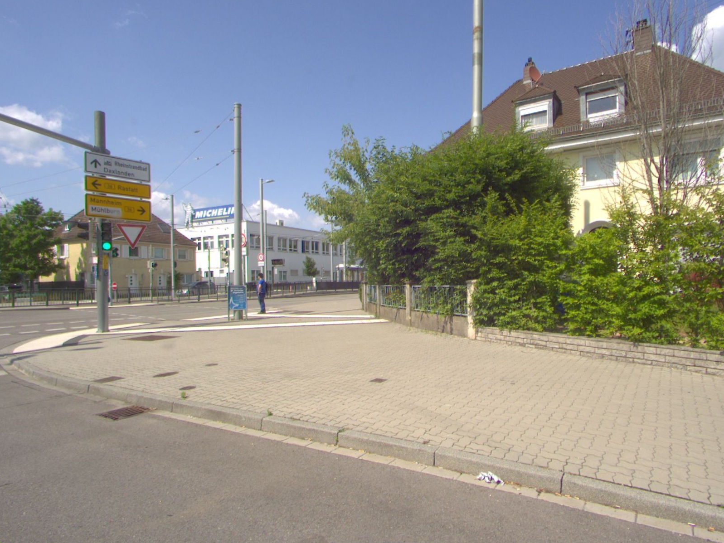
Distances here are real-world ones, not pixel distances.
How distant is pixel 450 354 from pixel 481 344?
4.07ft

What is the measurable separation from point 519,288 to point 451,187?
2739 millimetres

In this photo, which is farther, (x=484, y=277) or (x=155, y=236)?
(x=155, y=236)

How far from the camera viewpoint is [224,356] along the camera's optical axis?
27.8ft

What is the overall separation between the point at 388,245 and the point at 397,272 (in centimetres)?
81

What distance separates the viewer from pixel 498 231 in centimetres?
844

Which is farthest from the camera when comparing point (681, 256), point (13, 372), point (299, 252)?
point (299, 252)

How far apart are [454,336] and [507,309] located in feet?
5.64

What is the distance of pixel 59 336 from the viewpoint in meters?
12.8

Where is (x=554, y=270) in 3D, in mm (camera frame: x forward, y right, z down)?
(7855, 3503, -19)

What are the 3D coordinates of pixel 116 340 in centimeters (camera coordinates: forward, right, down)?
(1159, -613, 166)

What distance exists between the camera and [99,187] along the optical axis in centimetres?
1357

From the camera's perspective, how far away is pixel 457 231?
1002 cm

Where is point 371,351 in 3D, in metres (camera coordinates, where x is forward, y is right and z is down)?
(8.59, 0.21, 1.49)

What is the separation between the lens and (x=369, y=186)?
15711mm

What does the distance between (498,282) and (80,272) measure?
164 ft

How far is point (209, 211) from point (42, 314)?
5295 cm

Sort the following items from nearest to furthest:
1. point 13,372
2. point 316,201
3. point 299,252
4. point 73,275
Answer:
point 13,372
point 316,201
point 73,275
point 299,252

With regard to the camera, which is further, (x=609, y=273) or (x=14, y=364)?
(x=14, y=364)

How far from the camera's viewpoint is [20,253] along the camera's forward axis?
144ft

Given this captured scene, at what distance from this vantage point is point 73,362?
332 inches

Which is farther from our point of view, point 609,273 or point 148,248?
point 148,248

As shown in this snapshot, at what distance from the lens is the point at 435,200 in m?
10.3
